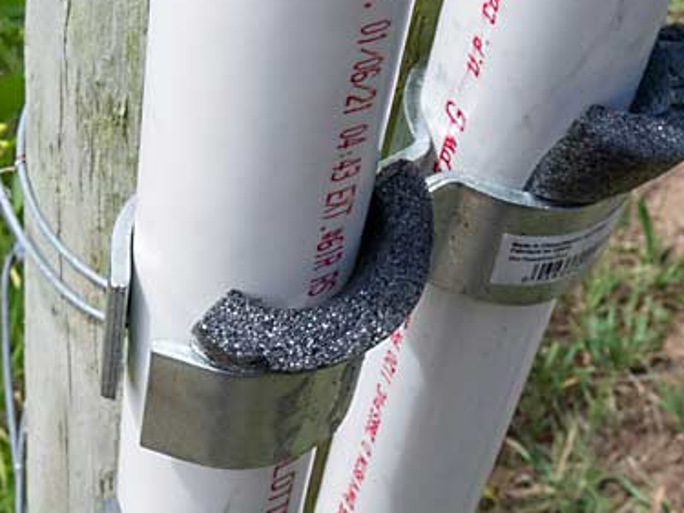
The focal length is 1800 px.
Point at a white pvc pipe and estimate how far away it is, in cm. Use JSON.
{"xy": [276, 44], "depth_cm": 41.8}
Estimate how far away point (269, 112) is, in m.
0.431
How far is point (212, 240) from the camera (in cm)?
46.5
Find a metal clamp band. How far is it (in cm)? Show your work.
Location: (278, 342)
Edge pixels: (139, 428), (429, 252)
Size in pixels = √((429 - 139)² + (428 - 252)²) = 339 px
Physical size ≈ 9.2 cm
Depth = focal length × physical size / size in pixels = 1800 × 9.2 / 339 = 48.8 cm
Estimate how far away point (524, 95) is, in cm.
49.0
